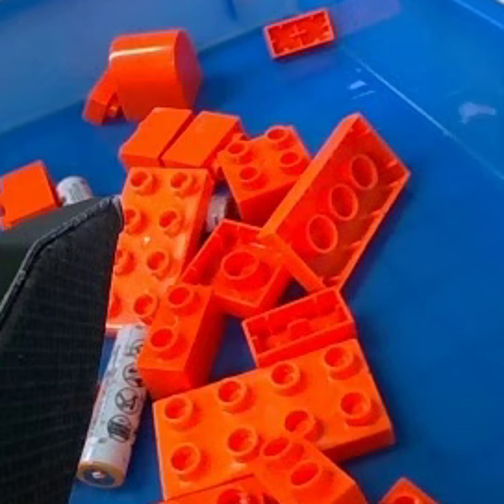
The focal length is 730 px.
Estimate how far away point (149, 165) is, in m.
0.28
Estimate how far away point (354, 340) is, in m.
0.20
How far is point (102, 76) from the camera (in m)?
0.33
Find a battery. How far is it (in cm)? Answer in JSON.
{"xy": [112, 434], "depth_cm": 18.8}
